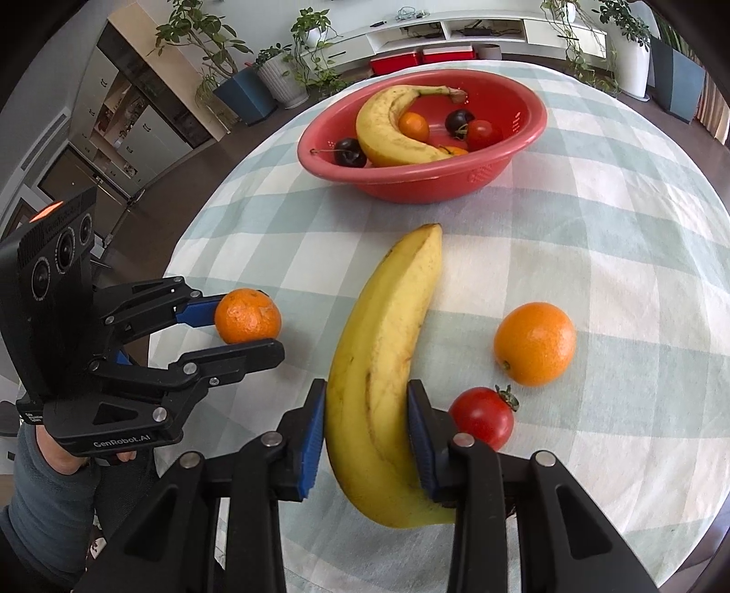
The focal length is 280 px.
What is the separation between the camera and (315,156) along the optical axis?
6.68 inches

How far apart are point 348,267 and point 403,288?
0.078 m

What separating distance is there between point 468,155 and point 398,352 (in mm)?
102

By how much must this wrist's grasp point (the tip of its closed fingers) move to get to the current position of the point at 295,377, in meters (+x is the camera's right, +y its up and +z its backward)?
(-0.046, -0.002, -0.041)

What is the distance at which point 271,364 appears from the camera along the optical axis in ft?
0.443

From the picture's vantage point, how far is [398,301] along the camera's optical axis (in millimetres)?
117

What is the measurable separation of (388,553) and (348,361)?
105 millimetres

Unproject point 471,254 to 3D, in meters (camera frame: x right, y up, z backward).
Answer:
(0.064, 0.037, -0.158)

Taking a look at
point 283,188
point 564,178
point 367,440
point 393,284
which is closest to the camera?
point 367,440

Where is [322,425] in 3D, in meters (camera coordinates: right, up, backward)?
(-0.017, -0.042, -0.100)

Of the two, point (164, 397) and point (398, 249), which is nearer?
point (164, 397)

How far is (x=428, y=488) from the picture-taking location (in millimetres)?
68

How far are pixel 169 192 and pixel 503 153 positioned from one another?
10.679 ft

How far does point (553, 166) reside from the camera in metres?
0.158

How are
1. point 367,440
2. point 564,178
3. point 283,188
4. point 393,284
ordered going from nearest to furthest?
point 367,440 < point 393,284 < point 564,178 < point 283,188

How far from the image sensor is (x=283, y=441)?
7.6 cm

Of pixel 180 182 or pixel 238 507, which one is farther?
pixel 180 182

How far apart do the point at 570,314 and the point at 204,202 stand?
6.724 ft

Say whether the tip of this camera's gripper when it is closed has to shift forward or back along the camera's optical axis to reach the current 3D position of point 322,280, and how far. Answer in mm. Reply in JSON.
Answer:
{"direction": "forward", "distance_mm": 64}

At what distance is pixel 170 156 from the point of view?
2.424 m

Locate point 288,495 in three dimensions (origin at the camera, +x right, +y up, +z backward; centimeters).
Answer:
(-2.2, -5.0, -6.4)

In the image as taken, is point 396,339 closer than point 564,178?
Yes

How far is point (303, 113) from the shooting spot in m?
0.377

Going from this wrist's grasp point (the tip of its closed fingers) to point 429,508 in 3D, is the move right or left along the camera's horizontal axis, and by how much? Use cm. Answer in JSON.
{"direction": "right", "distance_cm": 2.2}

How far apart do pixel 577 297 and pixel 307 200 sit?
9.10 inches

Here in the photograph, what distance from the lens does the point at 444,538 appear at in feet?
0.325

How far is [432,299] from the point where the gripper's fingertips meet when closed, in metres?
0.065
